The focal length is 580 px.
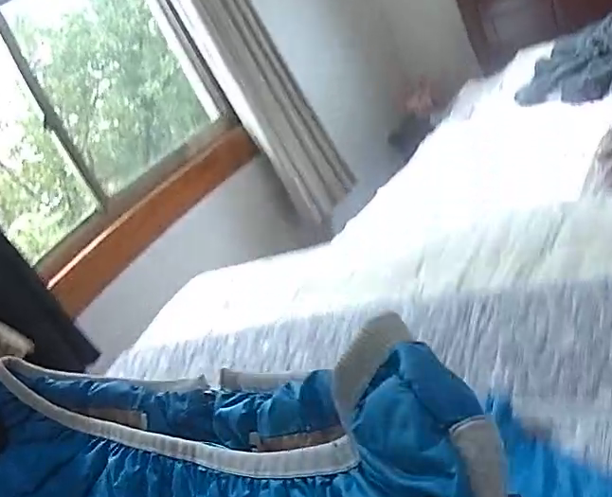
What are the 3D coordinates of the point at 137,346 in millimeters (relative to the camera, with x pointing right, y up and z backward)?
(-303, -159, -994)

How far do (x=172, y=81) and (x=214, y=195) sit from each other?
543mm

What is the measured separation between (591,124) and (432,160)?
0.606 m

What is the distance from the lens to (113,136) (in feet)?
6.986

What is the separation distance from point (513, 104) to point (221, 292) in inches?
64.82

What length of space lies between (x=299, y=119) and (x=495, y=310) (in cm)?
198.0

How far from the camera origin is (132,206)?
6.937 ft

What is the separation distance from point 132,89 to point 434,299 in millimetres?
1963

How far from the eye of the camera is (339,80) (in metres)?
2.832

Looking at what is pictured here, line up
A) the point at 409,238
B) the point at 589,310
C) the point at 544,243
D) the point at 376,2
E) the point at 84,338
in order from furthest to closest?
the point at 376,2
the point at 84,338
the point at 409,238
the point at 544,243
the point at 589,310

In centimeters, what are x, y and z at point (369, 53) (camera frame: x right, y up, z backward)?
(28.2, 104.6, -298.7)

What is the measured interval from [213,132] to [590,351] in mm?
2207

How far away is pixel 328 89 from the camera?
2771 mm

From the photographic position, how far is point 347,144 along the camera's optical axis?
279.3 cm

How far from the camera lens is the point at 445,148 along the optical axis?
2092 millimetres

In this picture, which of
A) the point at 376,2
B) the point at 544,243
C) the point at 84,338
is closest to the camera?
the point at 544,243

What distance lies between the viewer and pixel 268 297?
0.845 meters

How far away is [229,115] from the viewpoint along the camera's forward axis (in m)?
2.462

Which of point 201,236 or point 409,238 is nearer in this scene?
point 409,238

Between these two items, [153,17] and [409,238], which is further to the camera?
[153,17]

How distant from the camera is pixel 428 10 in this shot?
2895 mm

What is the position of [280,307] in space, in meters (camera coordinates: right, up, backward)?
(-0.034, -0.077, -0.781)

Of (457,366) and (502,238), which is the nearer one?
(457,366)
